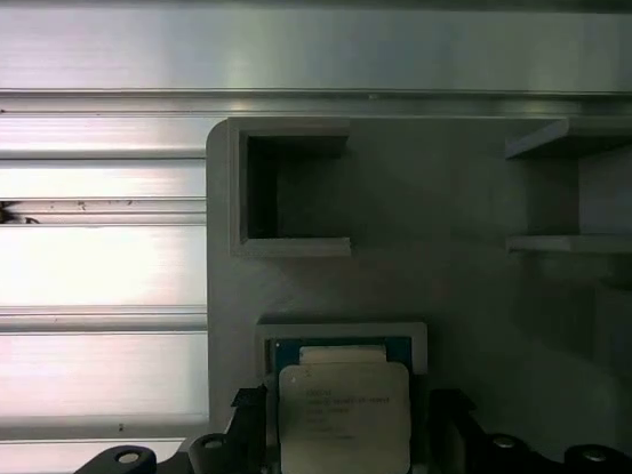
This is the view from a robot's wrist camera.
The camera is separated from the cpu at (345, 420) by 14.8 cm.
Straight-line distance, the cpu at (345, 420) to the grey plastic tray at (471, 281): 6.5 cm.
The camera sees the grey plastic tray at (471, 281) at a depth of 16.2 cm.
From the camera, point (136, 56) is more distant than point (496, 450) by 6.1 cm.
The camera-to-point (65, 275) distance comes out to 16.7 cm.
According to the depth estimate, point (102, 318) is 16.8 cm from the camera.
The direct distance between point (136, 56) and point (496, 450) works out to 16.9 cm.
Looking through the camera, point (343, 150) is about 16.0 cm away.
